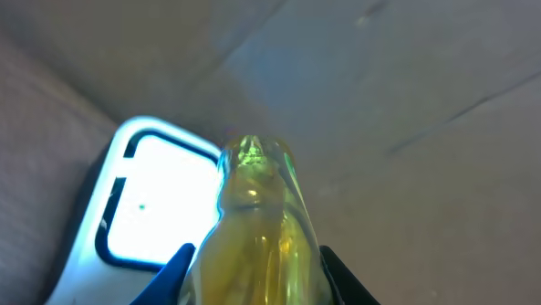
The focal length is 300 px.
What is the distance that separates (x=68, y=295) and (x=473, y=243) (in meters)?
0.32

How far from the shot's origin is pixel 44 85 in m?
0.25

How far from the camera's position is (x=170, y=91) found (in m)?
0.26

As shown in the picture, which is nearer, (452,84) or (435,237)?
(452,84)

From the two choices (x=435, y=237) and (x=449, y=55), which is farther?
(x=435, y=237)

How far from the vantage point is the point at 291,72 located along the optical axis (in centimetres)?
22.7

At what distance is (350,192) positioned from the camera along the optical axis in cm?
27.8

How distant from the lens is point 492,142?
22.3 centimetres

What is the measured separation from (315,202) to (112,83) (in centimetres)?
22.3

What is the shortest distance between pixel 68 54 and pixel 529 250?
1.491 feet

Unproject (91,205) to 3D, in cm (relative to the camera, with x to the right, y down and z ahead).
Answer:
(-9.6, 2.9, 15.6)

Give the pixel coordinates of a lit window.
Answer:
(145, 204)

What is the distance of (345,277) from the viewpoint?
7.1cm

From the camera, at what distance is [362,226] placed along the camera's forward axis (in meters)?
0.30

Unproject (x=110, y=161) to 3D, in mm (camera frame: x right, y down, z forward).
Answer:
(-92, 5, 167)

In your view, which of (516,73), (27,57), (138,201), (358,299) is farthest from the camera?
(27,57)

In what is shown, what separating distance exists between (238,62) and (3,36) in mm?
205

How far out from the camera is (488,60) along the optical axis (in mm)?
194
